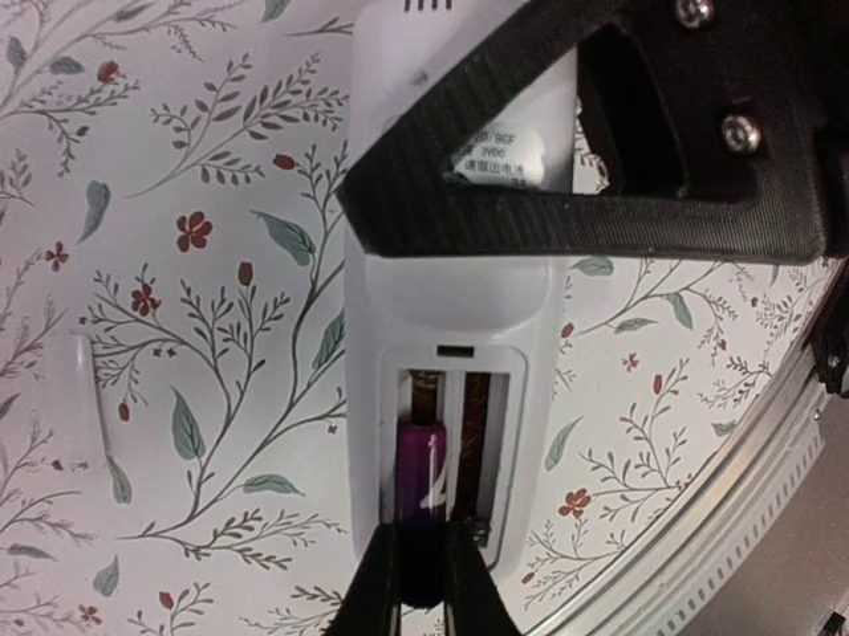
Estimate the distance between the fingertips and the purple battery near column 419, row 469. 2.1 centimetres.
